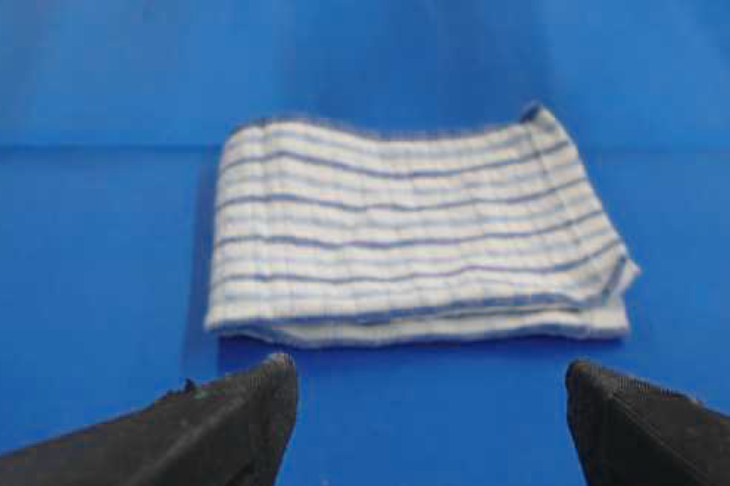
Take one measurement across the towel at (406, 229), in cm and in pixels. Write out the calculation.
Physical size ≈ 18.2 cm
Edges: (213, 236), (611, 222)
Size in the image = √((611 - 213)² + (236 - 222)²) = 398 px
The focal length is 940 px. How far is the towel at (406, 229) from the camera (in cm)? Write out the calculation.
Depth = focal length · physical size / size in the image = 940 · 18.2 / 398 = 43.0 cm
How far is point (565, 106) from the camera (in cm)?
54.1
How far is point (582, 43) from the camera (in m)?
0.60
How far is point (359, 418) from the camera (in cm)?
36.6
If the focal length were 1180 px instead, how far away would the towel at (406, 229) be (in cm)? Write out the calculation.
Depth = focal length · physical size / size in the image = 1180 · 18.2 / 398 = 54.0 cm
